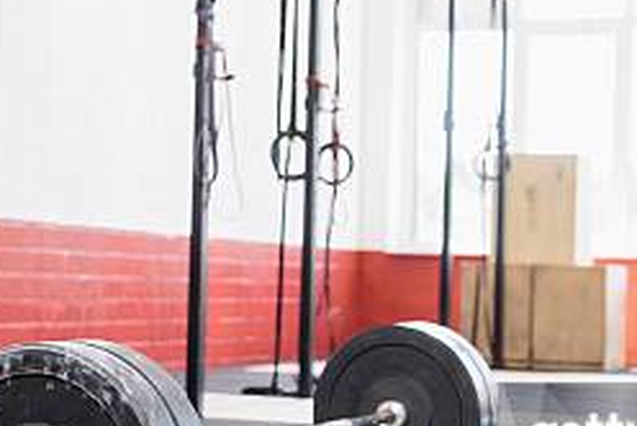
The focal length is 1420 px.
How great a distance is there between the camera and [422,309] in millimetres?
10803

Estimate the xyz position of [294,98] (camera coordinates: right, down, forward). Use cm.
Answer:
(-11, -51, 637)

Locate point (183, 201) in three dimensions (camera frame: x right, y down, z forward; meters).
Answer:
(-0.78, -0.07, 8.26)

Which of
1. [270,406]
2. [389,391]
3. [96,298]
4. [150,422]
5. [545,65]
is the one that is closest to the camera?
[150,422]

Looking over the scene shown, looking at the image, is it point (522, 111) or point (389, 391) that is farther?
point (522, 111)

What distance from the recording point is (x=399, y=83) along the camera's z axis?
11.2m

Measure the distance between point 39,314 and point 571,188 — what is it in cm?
398

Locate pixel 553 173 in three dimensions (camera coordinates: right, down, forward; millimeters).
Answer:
(1577, -266, 9486)

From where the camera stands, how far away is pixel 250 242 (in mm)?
9088

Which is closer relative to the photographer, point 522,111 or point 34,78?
point 34,78

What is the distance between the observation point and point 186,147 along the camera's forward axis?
8.30m

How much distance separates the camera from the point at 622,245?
10.3 metres

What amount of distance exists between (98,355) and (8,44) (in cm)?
472

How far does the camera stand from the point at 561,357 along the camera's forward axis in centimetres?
924

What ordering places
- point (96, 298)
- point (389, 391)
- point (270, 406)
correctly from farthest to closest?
1. point (96, 298)
2. point (270, 406)
3. point (389, 391)

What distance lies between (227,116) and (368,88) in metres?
2.77

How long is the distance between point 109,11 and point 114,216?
3.54 ft

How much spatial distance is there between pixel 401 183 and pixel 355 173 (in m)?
0.38

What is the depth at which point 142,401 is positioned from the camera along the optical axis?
2112 millimetres

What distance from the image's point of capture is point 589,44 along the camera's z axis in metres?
10.6

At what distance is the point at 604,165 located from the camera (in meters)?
10.4

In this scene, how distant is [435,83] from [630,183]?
1.80m
